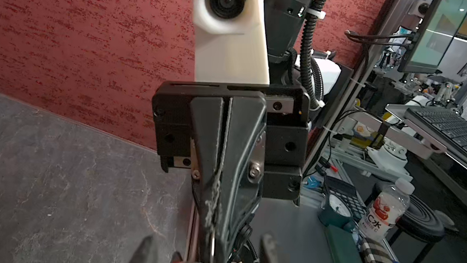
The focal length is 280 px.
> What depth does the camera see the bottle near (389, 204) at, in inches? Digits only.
28.6
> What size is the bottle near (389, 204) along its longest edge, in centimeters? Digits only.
17.9
